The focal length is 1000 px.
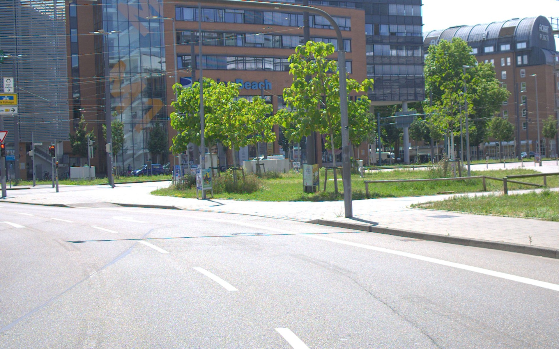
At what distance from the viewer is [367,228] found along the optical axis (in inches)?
913

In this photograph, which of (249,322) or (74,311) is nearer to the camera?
(249,322)

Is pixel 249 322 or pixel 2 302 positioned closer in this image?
pixel 249 322

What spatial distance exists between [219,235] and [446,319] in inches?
507

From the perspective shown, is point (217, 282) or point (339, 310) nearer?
point (339, 310)

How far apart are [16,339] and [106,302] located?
2.49 metres

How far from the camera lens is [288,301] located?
37.5ft

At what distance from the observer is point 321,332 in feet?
30.3

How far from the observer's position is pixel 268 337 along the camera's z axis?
29.4ft

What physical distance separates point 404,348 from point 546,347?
1.15 metres

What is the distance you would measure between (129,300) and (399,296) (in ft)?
10.3

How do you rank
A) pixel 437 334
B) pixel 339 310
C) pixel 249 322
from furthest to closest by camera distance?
pixel 339 310 > pixel 249 322 > pixel 437 334

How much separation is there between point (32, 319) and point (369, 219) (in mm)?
15795

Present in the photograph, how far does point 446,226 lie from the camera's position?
22.1m

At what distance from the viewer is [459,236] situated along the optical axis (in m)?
19.6

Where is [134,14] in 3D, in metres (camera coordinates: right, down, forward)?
(-3.44, -3.74, 23.93)

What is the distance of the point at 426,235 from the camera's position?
794 inches

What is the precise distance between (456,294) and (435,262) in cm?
399

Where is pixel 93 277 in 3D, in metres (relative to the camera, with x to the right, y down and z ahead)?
(-2.63, 1.51, 14.19)

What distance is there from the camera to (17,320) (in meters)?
10.3

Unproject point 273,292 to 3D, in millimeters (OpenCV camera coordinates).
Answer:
(-46, 1482, 12215)

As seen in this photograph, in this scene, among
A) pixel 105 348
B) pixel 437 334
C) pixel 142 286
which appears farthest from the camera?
pixel 142 286

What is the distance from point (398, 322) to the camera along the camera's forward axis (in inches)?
383
